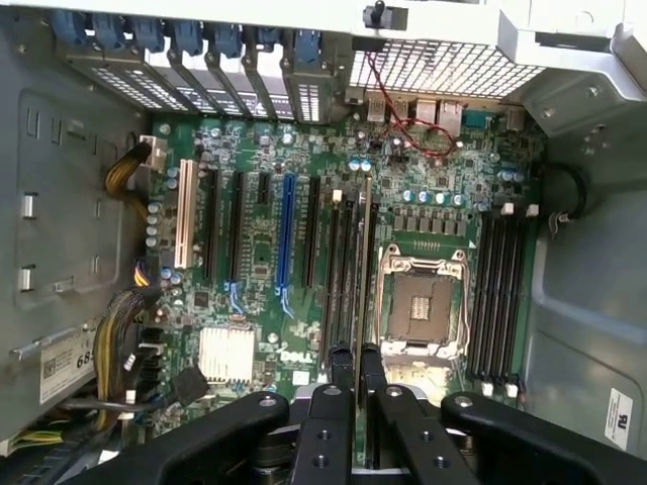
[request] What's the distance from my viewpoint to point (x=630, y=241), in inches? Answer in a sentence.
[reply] The distance from the camera to point (x=630, y=241) is 8.8 inches.
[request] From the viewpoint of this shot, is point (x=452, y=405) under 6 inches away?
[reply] yep
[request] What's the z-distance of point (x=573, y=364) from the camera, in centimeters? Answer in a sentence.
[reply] The camera is separated from point (x=573, y=364) by 26.8 centimeters.
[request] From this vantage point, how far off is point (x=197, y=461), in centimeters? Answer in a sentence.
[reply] In camera coordinates, point (x=197, y=461) has a depth of 8.2 centimeters.
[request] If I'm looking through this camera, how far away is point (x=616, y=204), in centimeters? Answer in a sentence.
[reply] In camera coordinates, point (x=616, y=204) has a depth of 23.9 centimeters.
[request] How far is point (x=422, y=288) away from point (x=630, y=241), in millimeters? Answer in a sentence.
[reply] The distance separating point (x=422, y=288) and point (x=630, y=241) is roughly 145 millimeters.
